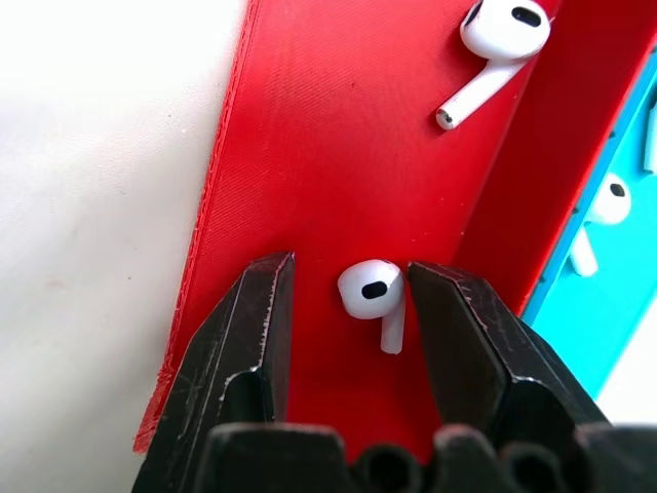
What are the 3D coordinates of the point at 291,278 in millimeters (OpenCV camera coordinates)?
(-8, 8, 98)

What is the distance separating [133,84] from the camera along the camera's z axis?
0.296 feet

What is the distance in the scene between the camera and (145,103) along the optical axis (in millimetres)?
92

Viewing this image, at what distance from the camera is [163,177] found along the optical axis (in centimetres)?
9.6

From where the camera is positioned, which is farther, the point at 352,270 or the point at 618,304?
the point at 618,304

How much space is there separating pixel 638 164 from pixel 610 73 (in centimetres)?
5.4

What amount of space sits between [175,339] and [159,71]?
0.068 meters

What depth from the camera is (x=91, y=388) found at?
109 mm

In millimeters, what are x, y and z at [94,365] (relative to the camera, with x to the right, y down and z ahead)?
(-61, 32, 107)

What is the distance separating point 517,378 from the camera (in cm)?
6.0

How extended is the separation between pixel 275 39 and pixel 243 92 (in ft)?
0.045

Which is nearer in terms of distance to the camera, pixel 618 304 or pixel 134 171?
pixel 134 171

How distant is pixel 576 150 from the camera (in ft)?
0.295

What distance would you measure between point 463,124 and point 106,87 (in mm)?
86

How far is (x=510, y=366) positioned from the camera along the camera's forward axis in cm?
6.2

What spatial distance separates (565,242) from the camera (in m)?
0.097

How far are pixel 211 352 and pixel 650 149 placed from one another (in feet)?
0.446

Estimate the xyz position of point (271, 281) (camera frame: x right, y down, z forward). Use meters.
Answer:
(-0.010, 0.008, 0.084)

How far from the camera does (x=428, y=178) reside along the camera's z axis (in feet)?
0.355

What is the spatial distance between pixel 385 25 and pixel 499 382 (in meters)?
0.080
